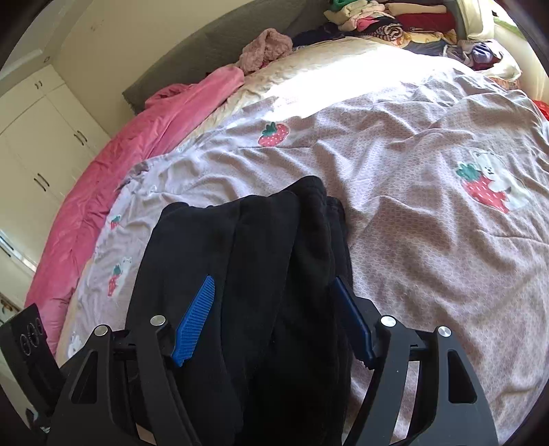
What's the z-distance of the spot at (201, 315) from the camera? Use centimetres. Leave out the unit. 9.4
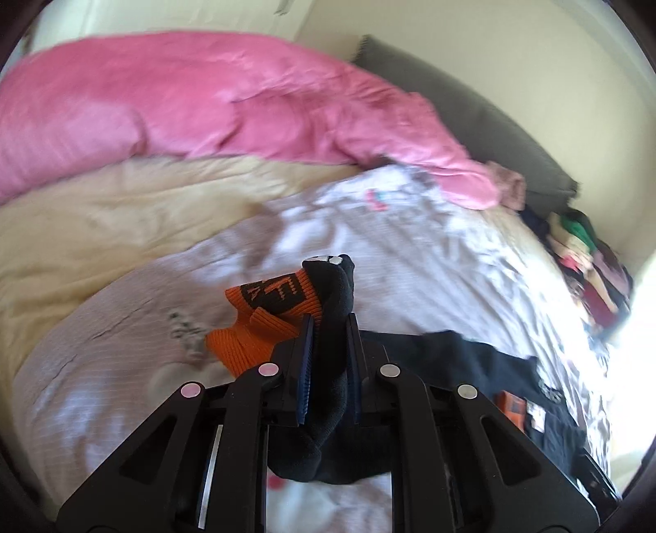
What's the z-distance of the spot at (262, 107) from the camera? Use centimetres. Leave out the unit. 43.2
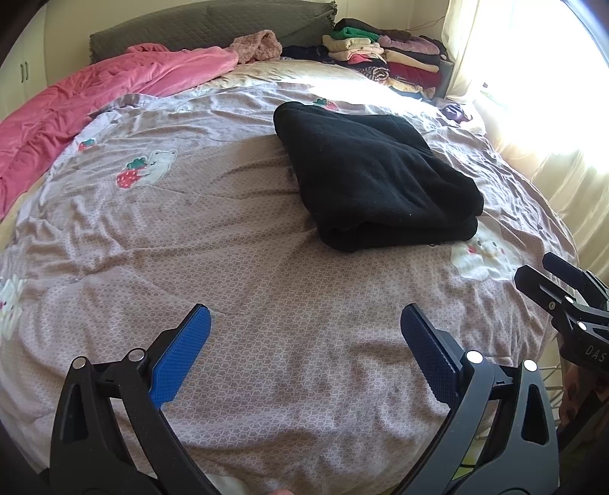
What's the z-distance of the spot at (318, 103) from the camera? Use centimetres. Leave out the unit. 47.3
